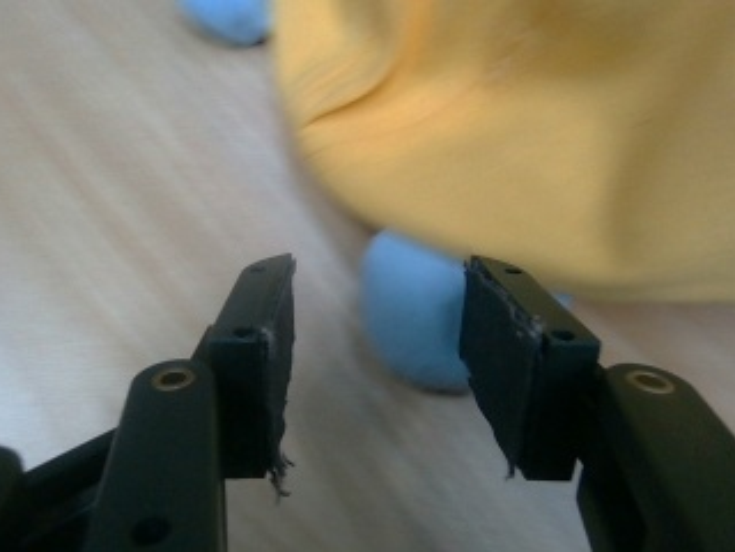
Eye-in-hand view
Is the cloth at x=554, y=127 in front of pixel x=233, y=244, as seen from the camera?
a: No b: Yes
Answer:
b
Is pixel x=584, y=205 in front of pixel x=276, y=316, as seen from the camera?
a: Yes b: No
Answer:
b
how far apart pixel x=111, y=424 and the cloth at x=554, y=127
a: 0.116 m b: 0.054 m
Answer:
a
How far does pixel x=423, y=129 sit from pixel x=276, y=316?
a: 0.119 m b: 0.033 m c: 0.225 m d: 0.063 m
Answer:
d
